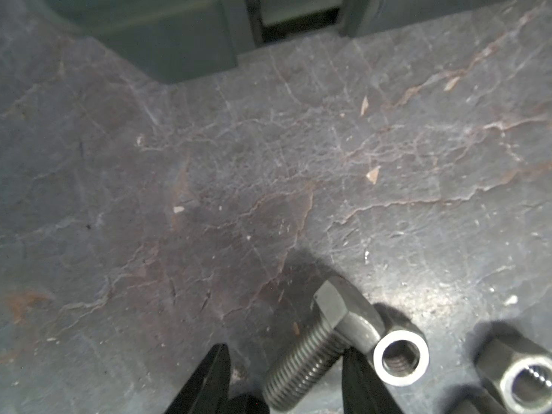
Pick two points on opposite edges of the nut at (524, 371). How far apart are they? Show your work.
Real size ≈ 2.4 cm
Edges: (498, 398), (546, 350)
Size in the image = √((546 − 498)² + (398 − 350)²) = 68 px
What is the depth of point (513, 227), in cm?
10.0
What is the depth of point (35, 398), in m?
0.11
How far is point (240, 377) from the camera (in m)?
0.11
